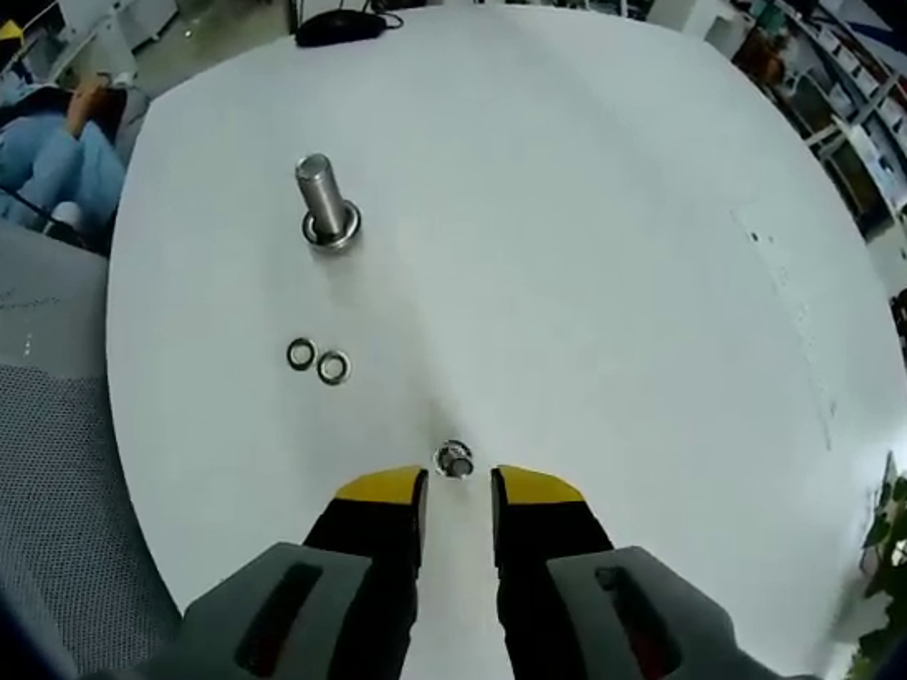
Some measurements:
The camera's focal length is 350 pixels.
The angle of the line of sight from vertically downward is 16°.
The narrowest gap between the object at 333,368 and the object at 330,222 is 59 mm.
